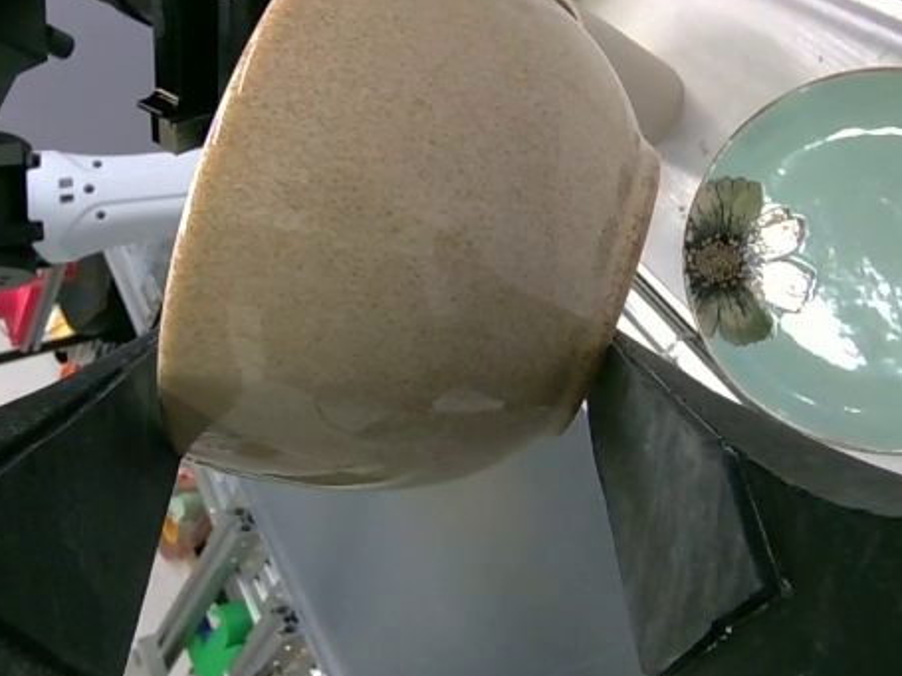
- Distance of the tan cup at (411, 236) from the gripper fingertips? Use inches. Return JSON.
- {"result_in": 1.8}
